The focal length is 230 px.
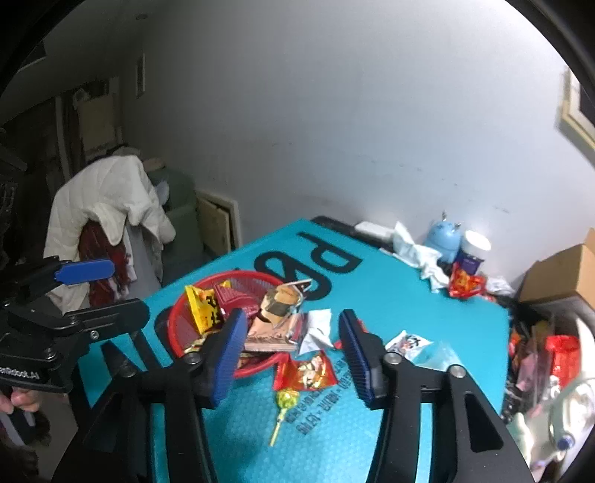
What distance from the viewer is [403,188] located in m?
0.49

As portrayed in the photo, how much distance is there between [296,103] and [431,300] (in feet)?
2.03

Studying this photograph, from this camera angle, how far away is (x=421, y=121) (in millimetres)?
388

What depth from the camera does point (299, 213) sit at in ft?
2.47

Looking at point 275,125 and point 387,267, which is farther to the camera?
point 275,125

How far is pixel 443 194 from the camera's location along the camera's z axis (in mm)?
429

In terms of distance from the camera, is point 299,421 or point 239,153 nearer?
point 299,421

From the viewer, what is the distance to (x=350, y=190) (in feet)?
1.95

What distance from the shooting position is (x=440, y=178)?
420 millimetres

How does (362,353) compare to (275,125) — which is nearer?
(362,353)

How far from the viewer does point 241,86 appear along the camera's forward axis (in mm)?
655

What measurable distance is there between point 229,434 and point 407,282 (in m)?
0.40

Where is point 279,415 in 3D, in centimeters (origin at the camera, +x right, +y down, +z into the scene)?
(-1.6, 18.6, 21.5)

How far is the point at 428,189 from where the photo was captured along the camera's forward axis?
1.476ft

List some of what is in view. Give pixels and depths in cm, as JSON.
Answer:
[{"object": "red basket", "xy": [178, 327], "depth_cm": 28.4}]

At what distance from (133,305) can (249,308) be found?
183mm

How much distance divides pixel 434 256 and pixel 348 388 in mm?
331

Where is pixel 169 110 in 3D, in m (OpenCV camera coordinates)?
(-0.761, -0.882, 1.052)
